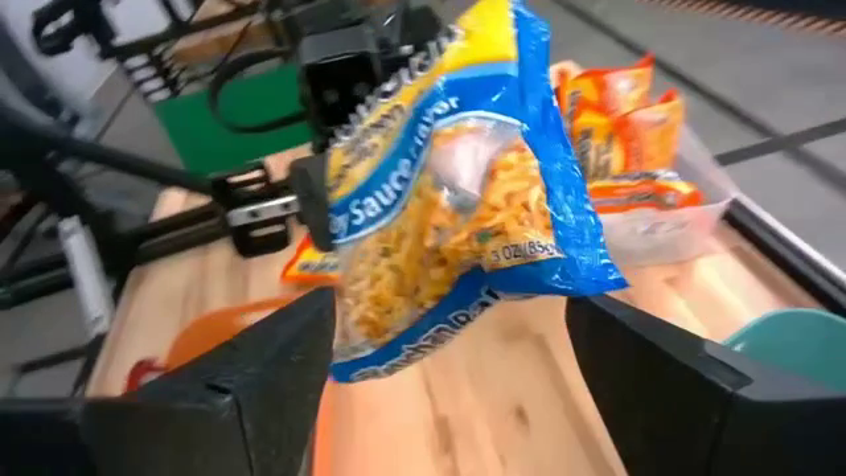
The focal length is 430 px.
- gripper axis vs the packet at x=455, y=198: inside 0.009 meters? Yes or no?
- no
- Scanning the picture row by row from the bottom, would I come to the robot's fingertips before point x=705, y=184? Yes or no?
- yes
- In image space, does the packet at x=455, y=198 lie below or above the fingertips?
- above
